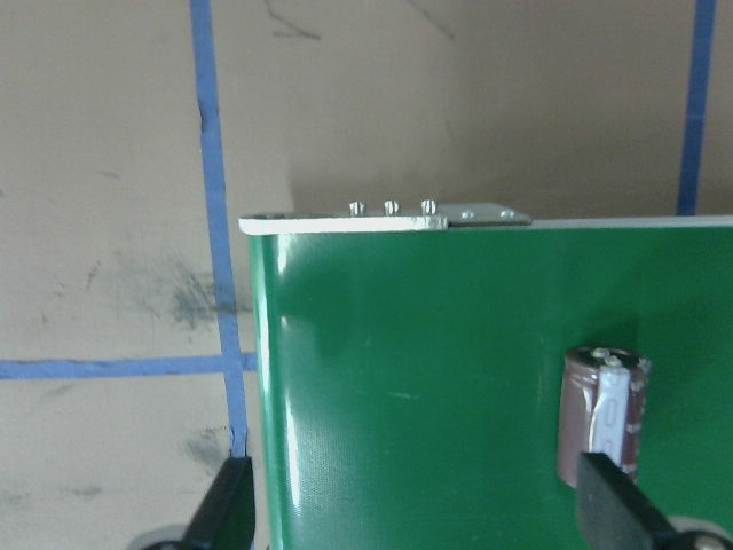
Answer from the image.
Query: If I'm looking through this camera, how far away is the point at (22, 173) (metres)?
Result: 0.271 metres from the camera.
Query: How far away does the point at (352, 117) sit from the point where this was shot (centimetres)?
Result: The point at (352, 117) sits about 26.6 centimetres away.
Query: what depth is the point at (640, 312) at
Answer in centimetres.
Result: I'd say 21.9 centimetres.
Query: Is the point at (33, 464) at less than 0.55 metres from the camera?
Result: yes
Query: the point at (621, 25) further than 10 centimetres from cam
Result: yes
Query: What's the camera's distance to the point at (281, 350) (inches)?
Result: The camera is 8.7 inches from the point at (281, 350).
